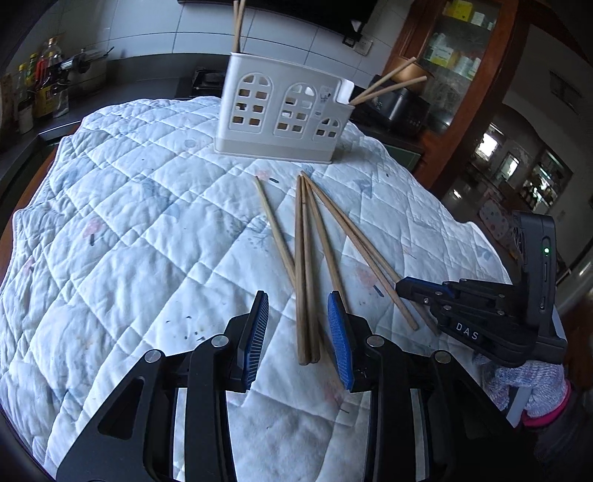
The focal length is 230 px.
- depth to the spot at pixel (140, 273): 144 millimetres
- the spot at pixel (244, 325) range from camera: 89 millimetres
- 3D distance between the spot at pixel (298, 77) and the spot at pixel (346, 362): 296 millimetres
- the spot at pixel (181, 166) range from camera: 246 millimetres
